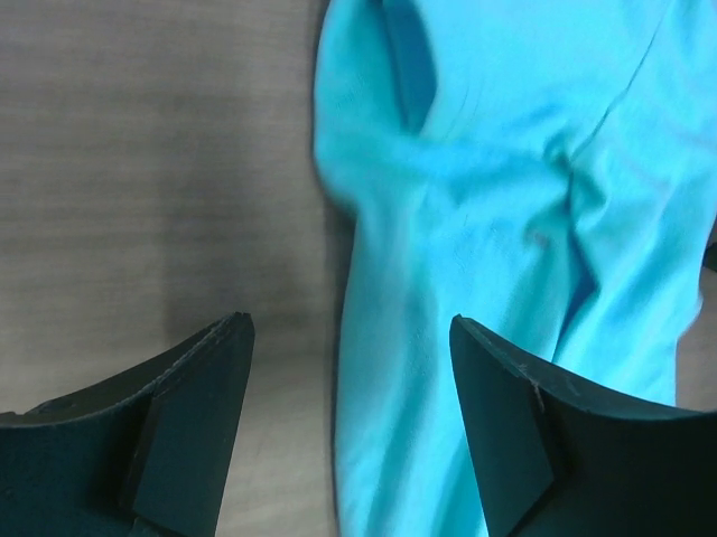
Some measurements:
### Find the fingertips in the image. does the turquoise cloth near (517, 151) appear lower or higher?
Higher.

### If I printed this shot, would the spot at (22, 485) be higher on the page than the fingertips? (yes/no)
No.

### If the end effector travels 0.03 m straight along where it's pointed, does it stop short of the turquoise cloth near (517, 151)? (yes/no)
Yes.

